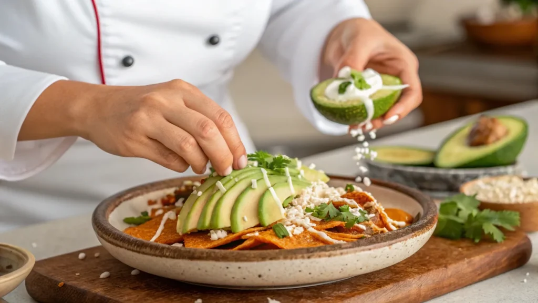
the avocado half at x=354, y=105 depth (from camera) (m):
1.025
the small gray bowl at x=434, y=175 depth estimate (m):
1.143
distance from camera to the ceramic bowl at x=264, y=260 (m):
0.812
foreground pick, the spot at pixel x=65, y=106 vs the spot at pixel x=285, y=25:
spot at pixel x=65, y=106
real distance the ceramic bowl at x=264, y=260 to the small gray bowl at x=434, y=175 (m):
0.381
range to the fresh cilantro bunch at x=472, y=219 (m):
0.980
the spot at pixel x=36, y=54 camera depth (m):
1.077
